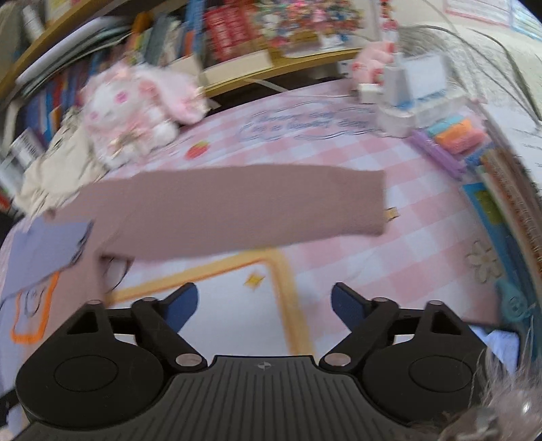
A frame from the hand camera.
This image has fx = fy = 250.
### Distance of the spot at pixel [234, 29] relative to the spot at pixel [280, 235]? Report lengths in mm. Format: JSON
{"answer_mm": 402}

### Distance from the spot at pixel [423, 79] to the spot at pixel [113, 270]? Report lengths in mm. Format: JSON
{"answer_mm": 405}

### For the log: distance between the spot at pixel [81, 70] and the spot at pixel [268, 65]? Report lengths in mm. Format: JSON
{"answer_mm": 391}

### From where this photo was taken, how far away is the spot at pixel [423, 79]? Report lengths in mm. Format: JSON
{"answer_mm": 204}

